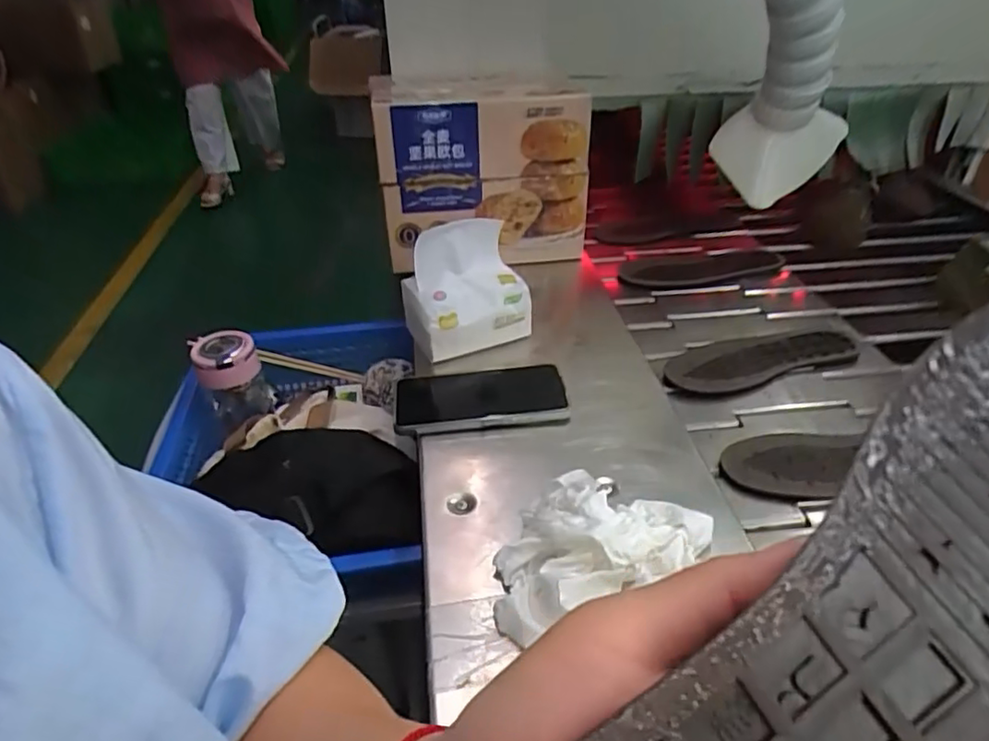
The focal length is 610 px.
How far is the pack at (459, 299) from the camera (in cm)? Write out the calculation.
Edge pixels: (445, 223), (481, 350)
Physical span ≈ 14.4 cm
Span in the image = √((481 − 445)² + (350 − 223)²) = 132 px
Distance = focal length × physical span / span in the image = 610 × 14.4 / 132 = 66.5 cm
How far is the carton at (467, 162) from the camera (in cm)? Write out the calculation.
Edge pixels: (378, 174), (589, 174)
Physical span ≈ 27.8 cm
Span in the image = 589 − 378 = 211 px
Distance = focal length × physical span / span in the image = 610 × 27.8 / 211 = 80.4 cm
